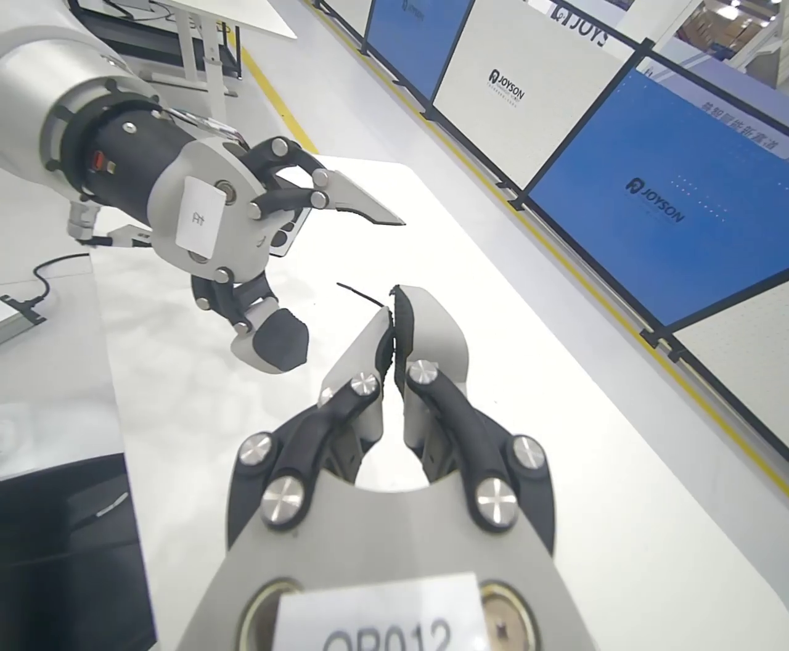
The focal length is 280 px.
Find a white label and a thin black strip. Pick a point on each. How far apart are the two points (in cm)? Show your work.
White label: pixel (201, 211), depth ≈ 14.4 cm
Thin black strip: pixel (639, 53), depth ≈ 155.8 cm
Offset in the image plane ≈ 202.2 cm
Depth offset = 155.8 - 14.4 = 141.4 cm
Distance = √(offset in the image plane² + depth offset²) = √(202.2² + 141.4²) = 246.7 cm
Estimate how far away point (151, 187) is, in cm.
13.6
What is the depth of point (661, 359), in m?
1.76
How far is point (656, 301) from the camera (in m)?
1.78
